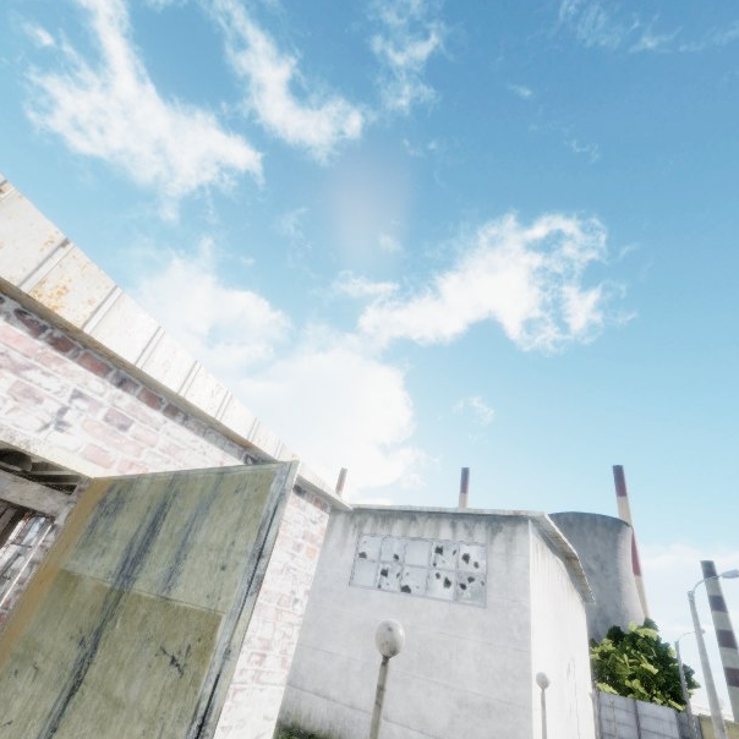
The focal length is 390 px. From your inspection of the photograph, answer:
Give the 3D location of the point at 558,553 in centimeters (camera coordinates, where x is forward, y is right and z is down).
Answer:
(1850, 904, 886)

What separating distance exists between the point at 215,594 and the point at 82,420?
2694mm

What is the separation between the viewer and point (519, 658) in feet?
38.4

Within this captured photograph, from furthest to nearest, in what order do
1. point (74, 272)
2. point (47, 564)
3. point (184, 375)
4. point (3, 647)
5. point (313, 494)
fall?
1. point (313, 494)
2. point (184, 375)
3. point (74, 272)
4. point (47, 564)
5. point (3, 647)

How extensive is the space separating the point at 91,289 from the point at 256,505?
2.92 meters

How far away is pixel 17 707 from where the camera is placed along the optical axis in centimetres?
224

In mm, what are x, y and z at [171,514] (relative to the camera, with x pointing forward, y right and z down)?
(2490, -1265, 936)

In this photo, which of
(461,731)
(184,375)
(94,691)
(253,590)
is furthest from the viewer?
(461,731)

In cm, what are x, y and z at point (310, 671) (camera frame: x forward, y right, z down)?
(1450, -223, 1140)

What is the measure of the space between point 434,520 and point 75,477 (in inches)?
482

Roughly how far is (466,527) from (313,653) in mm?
7622

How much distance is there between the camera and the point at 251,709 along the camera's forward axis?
4676 mm

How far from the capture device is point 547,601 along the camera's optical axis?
48.4 ft

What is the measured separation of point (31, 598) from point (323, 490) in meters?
3.62

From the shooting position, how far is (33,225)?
11.0 ft

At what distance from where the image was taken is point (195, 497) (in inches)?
96.5

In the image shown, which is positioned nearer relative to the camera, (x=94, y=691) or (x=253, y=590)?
(x=253, y=590)

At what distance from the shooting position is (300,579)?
224 inches

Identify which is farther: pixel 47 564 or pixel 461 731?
pixel 461 731

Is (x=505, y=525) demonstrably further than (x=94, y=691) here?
Yes

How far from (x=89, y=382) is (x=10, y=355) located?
0.62 meters

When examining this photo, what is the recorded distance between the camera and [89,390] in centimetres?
373

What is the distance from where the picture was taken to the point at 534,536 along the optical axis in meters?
14.3
